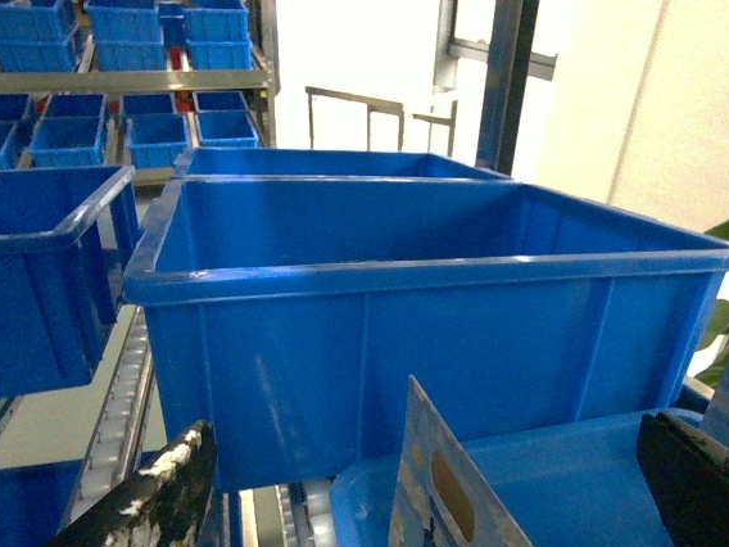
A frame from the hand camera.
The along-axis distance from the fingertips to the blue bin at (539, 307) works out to 10 inches.
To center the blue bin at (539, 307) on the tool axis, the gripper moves 4 inches to the right and 5 inches down.
